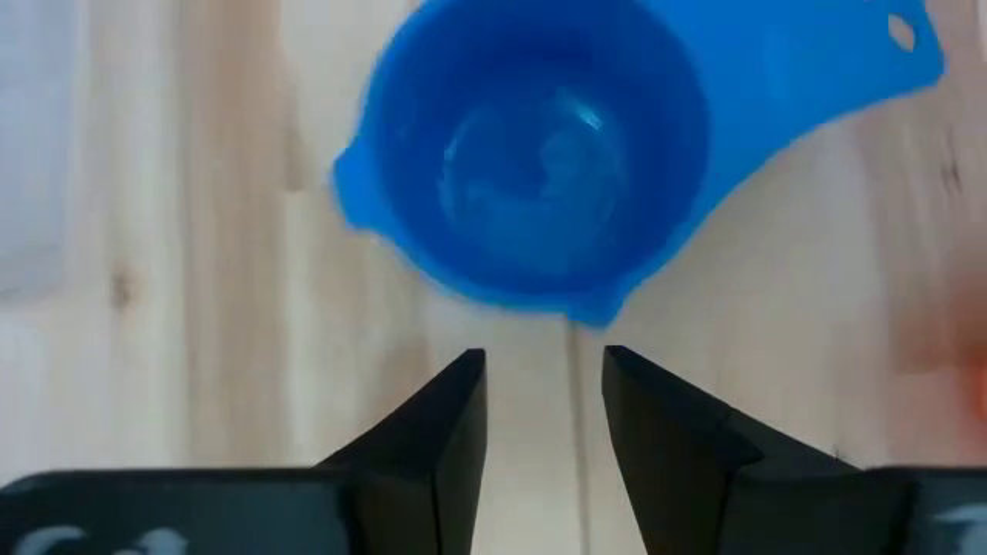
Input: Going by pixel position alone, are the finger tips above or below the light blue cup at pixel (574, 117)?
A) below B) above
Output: A
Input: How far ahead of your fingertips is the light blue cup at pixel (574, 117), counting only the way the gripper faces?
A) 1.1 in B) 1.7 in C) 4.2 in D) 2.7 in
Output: D
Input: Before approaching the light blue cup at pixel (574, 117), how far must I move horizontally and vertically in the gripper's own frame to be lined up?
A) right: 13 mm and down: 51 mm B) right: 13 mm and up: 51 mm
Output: B
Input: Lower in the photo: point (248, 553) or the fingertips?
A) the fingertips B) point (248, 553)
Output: B
